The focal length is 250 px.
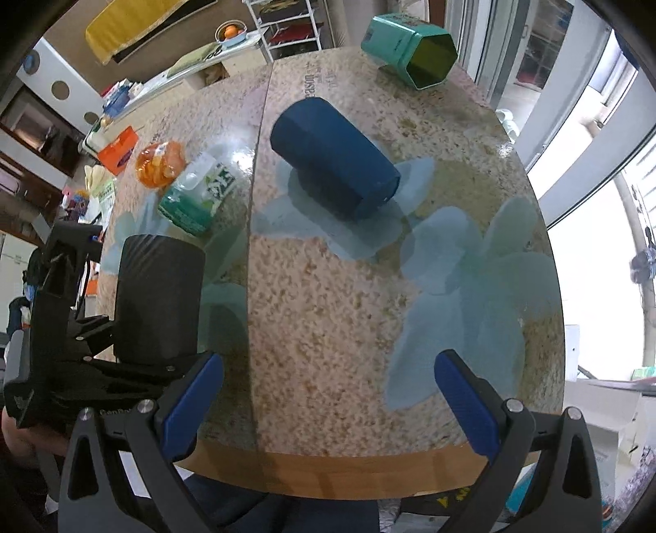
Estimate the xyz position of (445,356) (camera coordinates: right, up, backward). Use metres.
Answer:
(0.052, -0.035, -0.102)

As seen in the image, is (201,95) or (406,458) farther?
(201,95)

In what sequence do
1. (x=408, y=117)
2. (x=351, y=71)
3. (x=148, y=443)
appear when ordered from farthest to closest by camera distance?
(x=351, y=71) → (x=408, y=117) → (x=148, y=443)

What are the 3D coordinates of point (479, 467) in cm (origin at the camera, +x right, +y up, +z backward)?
(14.6, -18.3, -16.1)

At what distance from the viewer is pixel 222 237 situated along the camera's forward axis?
0.26 m

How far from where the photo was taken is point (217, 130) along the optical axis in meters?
0.30

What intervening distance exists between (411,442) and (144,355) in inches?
8.91

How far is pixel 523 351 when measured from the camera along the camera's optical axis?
180 mm

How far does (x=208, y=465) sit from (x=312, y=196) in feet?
1.08

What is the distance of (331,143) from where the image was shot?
18.4 cm

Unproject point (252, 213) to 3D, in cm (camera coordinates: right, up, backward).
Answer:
(-8.4, 7.1, -25.6)

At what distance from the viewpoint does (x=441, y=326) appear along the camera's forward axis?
0.659 ft

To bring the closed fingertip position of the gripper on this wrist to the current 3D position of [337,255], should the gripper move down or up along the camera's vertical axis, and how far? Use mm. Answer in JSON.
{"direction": "up", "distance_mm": 59}

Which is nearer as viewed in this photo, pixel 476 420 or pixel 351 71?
pixel 476 420

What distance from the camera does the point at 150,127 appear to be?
1.197 ft

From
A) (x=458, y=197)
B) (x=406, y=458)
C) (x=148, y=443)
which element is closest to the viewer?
(x=148, y=443)

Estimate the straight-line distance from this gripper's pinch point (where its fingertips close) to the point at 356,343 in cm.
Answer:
8.6

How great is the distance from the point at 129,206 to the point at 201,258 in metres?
0.30

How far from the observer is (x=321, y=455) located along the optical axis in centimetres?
19.3

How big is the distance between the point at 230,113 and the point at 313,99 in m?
0.20

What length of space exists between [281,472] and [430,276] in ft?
0.79

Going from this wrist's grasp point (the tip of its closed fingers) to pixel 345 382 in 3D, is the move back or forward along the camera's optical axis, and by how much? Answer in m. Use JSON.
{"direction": "forward", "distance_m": 0.076}

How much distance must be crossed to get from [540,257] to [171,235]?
16.98 inches

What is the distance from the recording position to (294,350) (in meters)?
0.22

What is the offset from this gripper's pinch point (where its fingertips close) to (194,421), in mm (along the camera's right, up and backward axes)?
(-54, -19, 53)

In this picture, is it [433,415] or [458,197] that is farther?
[458,197]

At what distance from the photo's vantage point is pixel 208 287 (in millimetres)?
247
